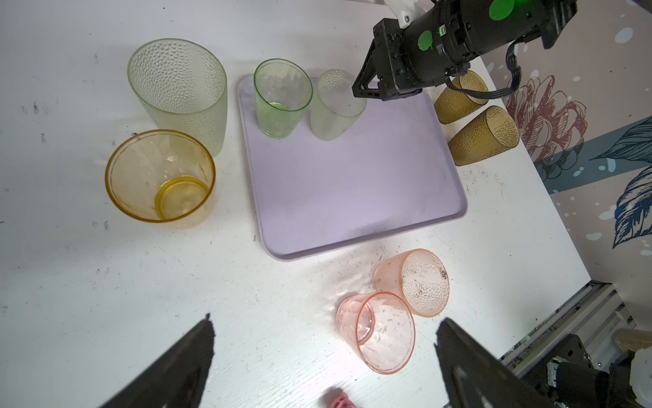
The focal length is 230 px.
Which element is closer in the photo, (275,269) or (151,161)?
(151,161)

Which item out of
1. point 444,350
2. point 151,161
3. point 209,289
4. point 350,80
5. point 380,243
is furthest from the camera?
point 380,243

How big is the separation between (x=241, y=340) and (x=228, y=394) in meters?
0.048

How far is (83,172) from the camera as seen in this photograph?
0.853 feet

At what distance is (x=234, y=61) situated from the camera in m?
0.366

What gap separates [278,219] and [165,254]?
13.4 cm

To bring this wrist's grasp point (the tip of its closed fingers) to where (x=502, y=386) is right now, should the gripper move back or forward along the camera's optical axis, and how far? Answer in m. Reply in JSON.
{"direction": "back", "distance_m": 0.032}

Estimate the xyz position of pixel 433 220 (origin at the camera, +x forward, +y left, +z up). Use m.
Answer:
(0.405, -0.192, -0.036)

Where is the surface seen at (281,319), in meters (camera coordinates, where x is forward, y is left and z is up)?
(0.285, 0.054, -0.140)

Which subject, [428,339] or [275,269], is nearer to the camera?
[275,269]

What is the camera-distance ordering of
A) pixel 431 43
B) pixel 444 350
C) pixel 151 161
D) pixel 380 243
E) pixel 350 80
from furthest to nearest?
pixel 380 243 → pixel 350 80 → pixel 151 161 → pixel 431 43 → pixel 444 350

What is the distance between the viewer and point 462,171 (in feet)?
1.536

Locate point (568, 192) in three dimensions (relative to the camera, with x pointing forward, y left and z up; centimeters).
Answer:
(56.2, -60.0, 1.5)

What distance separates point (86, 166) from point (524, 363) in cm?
68.7

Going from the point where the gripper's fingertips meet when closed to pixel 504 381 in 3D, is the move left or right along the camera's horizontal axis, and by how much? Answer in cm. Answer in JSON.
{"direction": "right", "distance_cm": 5.1}

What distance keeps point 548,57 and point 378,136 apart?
1.640 feet

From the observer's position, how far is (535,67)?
1.870 feet

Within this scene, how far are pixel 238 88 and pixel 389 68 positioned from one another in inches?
9.14

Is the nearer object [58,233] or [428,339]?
[58,233]

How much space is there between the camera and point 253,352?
0.872ft

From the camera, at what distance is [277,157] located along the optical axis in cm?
34.1

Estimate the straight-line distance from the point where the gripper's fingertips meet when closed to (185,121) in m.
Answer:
0.207

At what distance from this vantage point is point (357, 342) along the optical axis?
0.232m

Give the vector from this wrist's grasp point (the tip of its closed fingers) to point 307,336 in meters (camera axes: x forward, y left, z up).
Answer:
(0.196, 0.021, -0.111)

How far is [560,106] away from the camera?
54.2 centimetres

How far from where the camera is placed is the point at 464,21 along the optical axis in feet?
0.622

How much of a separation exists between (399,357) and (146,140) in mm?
328
